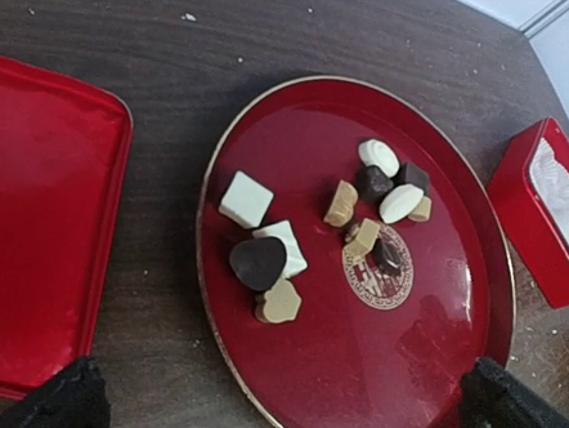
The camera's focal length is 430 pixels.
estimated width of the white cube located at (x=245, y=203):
3cm
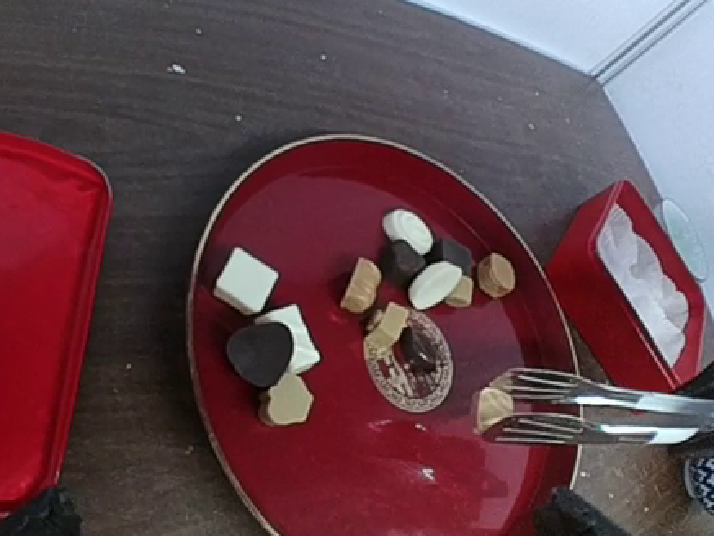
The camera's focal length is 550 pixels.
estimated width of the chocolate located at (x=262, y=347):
3cm
